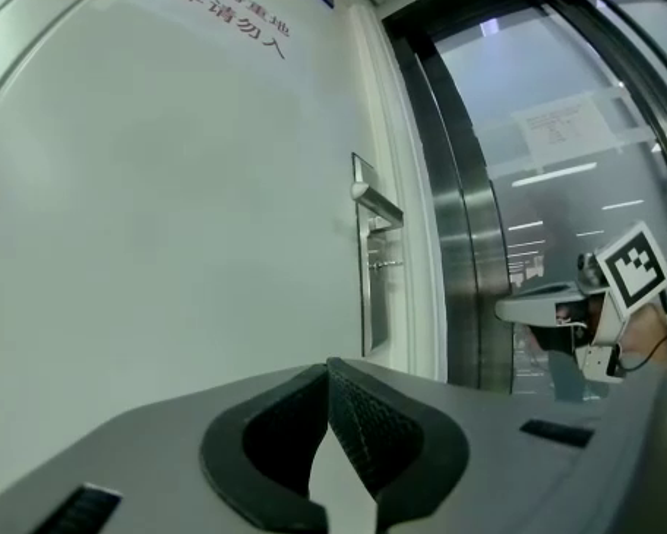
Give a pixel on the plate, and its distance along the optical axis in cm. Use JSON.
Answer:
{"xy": [364, 267], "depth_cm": 33.1}

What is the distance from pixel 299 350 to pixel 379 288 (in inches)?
7.06

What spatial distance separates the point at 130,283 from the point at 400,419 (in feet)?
0.562

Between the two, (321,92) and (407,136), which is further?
(407,136)

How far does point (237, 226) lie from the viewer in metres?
0.186

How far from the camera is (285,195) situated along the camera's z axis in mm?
234

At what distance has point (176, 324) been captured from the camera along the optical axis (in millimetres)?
137

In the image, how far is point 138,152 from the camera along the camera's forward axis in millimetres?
119

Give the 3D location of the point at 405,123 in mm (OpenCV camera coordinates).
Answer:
(186, -359, 479)

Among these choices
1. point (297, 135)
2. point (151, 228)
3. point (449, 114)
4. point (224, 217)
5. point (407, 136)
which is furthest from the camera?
point (449, 114)

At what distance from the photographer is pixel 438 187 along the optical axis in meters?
0.658

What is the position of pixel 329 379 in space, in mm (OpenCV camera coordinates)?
(-1, 54, 100)

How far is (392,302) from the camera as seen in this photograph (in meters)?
0.377

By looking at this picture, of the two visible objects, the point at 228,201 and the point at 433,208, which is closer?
the point at 228,201

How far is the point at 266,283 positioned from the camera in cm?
20.4

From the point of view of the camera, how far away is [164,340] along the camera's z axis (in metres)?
0.128

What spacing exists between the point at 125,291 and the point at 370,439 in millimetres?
166

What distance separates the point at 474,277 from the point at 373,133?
0.524 metres
